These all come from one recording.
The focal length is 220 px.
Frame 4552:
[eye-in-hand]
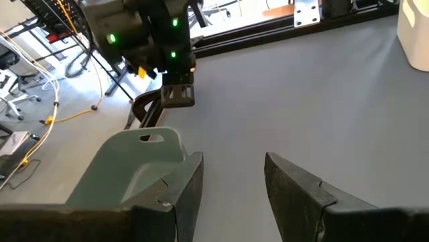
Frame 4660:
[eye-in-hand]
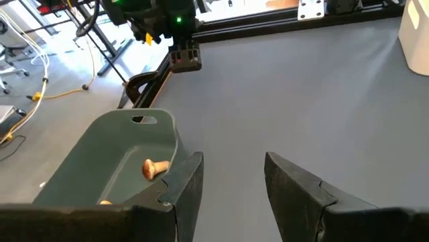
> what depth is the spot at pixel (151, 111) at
About 29.0 centimeters
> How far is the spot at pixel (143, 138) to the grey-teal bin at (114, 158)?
About 5.5 centimeters
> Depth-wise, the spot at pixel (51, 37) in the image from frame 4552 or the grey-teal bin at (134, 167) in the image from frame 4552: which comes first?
The grey-teal bin at (134, 167) in the image from frame 4552
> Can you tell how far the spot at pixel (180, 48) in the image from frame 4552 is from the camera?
About 33.6 centimeters
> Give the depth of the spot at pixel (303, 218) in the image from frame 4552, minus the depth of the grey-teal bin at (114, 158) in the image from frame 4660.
-27.2 centimeters
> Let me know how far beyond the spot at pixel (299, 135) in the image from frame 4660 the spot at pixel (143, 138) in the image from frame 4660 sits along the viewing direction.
About 5.2 centimeters
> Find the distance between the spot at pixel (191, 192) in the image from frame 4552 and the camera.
About 7.3 centimeters
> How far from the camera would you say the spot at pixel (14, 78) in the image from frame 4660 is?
About 308.9 centimeters
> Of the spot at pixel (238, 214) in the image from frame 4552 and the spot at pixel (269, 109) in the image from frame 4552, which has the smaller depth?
The spot at pixel (238, 214) in the image from frame 4552
